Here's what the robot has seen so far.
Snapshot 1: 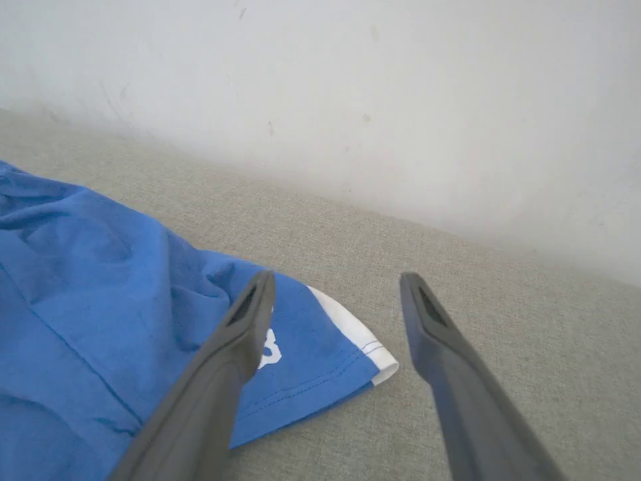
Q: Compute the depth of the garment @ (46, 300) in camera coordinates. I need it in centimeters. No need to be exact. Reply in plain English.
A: Estimated at 18 centimeters.
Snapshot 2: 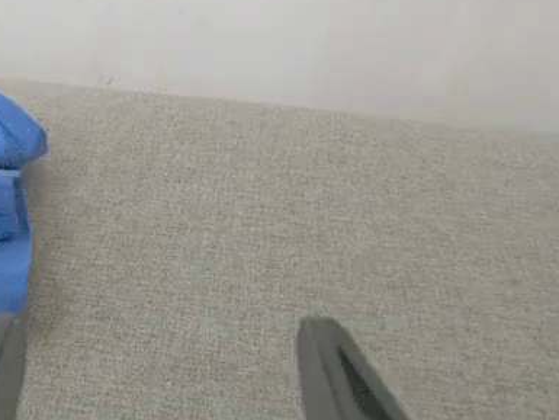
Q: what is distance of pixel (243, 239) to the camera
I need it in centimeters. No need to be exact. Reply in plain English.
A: 25 centimeters.
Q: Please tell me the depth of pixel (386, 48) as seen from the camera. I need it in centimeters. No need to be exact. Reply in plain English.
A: The camera is 45 centimeters from pixel (386, 48).
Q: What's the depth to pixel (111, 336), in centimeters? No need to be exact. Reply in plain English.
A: 21 centimeters or so.
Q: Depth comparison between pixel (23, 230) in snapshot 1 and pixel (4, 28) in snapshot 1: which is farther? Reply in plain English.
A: Pixel (4, 28) in snapshot 1, I'd say.
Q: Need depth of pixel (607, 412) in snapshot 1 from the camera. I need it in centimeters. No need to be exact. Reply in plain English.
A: Somewhere near 21 centimeters.
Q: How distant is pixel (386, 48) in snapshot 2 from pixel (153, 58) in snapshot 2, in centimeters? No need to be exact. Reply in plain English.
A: Roughly 14 centimeters in a straight line.
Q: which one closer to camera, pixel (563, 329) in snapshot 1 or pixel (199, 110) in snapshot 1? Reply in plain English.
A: Pixel (563, 329) in snapshot 1 is closer.
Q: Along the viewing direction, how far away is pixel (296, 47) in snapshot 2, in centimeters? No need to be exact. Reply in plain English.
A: Around 45 centimeters.
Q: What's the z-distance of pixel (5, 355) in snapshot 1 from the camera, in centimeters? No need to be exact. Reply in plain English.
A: It's 16 centimeters away.
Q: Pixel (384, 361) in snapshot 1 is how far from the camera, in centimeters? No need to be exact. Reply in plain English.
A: It's 20 centimeters away.
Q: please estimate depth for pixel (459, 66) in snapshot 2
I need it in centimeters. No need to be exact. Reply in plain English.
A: 46 centimeters, roughly.
